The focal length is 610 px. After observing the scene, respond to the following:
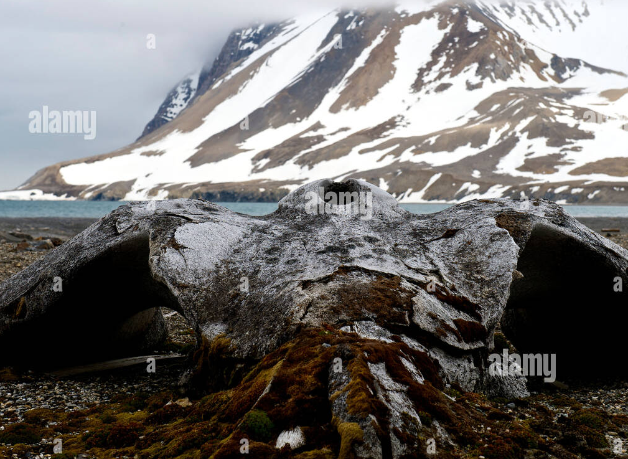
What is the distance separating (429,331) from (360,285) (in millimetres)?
999

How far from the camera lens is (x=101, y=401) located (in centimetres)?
801

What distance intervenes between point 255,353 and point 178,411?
1.10 m

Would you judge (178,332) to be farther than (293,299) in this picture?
Yes

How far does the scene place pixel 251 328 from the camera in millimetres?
7322

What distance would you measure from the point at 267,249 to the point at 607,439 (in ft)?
16.0

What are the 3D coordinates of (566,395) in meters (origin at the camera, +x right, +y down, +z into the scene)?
(3.47, 2.28, 8.29)

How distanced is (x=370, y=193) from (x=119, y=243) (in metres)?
3.93

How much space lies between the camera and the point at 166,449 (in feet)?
19.1

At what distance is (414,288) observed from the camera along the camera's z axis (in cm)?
753

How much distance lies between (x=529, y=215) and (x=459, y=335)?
269 cm

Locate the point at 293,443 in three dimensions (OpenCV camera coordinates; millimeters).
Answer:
(-168, 1768, 5067)

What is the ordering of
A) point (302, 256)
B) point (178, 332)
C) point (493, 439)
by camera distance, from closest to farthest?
point (493, 439) → point (302, 256) → point (178, 332)

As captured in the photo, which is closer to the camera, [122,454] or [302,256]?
[122,454]

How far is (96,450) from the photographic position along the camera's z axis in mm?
6074

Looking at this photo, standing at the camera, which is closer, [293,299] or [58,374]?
[293,299]

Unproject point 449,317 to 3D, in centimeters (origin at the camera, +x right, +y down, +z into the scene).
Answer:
(161, 106, 726)

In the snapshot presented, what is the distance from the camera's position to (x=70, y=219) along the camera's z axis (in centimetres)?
6441

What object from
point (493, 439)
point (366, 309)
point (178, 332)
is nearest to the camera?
point (493, 439)

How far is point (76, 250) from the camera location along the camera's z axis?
9.23 metres

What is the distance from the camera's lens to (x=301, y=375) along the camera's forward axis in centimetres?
572

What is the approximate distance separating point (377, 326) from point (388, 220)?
3155mm

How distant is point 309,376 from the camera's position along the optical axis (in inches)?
223
